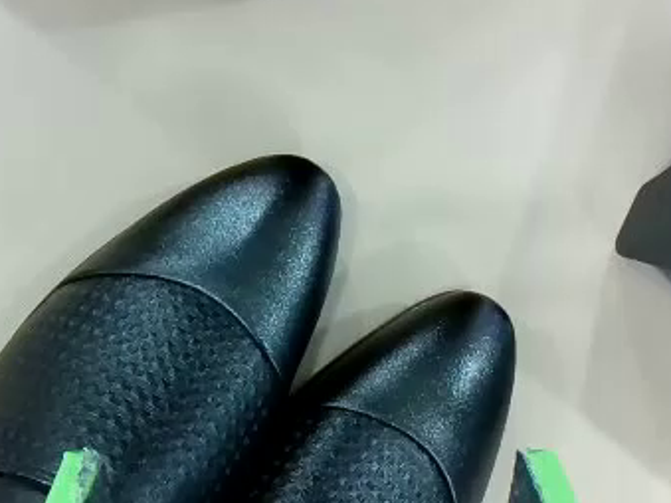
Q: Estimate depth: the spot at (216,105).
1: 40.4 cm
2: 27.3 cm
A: 2
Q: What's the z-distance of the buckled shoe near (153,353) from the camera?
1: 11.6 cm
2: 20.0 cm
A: 2
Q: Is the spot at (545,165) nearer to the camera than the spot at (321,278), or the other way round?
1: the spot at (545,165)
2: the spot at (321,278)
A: 2
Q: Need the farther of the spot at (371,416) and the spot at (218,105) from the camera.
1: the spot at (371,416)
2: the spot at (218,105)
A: 2
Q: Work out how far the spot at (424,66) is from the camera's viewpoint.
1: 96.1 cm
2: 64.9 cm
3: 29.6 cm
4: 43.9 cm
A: 3
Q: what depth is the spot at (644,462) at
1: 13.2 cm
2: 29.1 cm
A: 2
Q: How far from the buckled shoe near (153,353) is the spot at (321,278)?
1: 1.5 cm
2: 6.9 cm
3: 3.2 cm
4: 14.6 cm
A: 2
